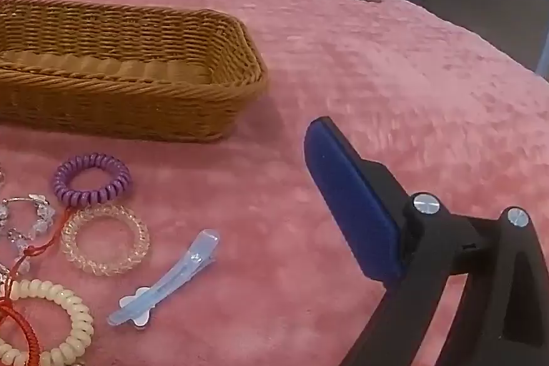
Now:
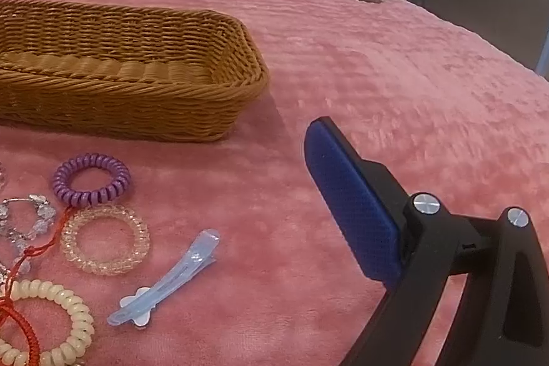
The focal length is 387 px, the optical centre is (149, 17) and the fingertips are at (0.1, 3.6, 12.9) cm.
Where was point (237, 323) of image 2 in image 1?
[235, 324]
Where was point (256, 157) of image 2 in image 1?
[255, 157]
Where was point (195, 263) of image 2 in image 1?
[194, 264]
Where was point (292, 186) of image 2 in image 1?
[291, 186]
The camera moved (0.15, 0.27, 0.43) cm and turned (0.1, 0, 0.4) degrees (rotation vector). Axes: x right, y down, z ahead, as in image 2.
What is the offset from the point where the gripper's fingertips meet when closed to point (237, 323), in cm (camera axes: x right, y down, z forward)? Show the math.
In image 1: (235, 324)
Lens distortion: too large to triangulate
Depth by eye ~ 13.7 cm
Right of the camera ~ 4.2 cm
Down from the camera ~ 14.6 cm
From the fingertips = (right, down, depth) - fingertips = (4.2, 14.6, 13.7) - (0.1, 3.6, 12.9) = (4.1, 11.0, 0.8) cm
Between the fingers? no
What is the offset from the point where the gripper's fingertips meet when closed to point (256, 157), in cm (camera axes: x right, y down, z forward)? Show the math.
In image 1: (255, 157)
Lens distortion: too large to triangulate
Depth by eye ~ 27.4 cm
Right of the camera ~ 8.2 cm
Down from the camera ~ 10.7 cm
From the fingertips = (right, down, depth) - fingertips = (8.2, 10.7, 27.4) - (0.1, 3.6, 12.9) = (8.1, 7.1, 14.5) cm
Between the fingers? no
